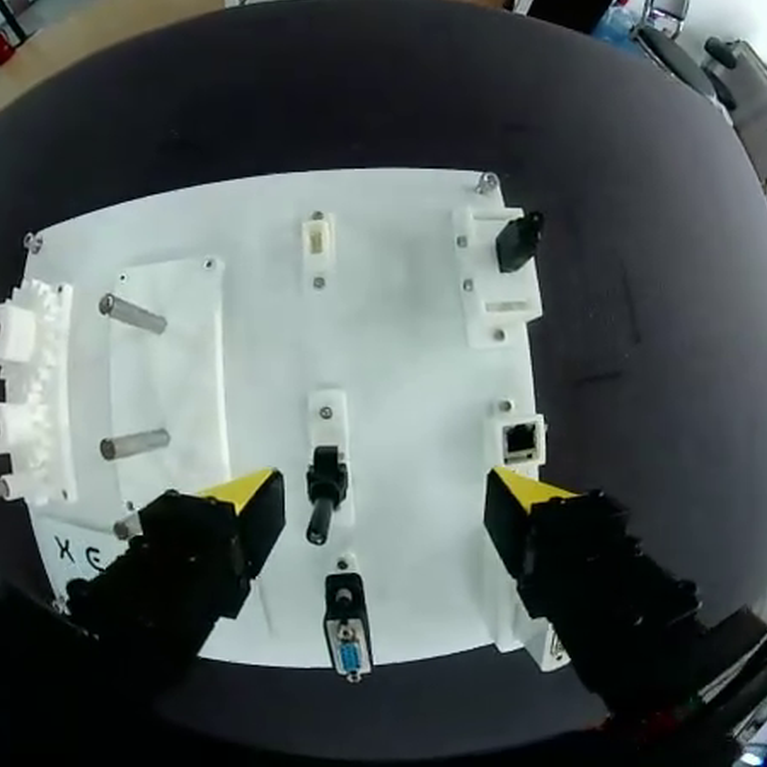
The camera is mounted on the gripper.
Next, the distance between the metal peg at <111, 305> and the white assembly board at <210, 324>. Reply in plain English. distance from the metal peg at <111, 305> to the white assembly board at <210, 324> is roughly 0.049 meters
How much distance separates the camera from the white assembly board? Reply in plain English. The white assembly board appears at a camera distance of 0.140 meters.
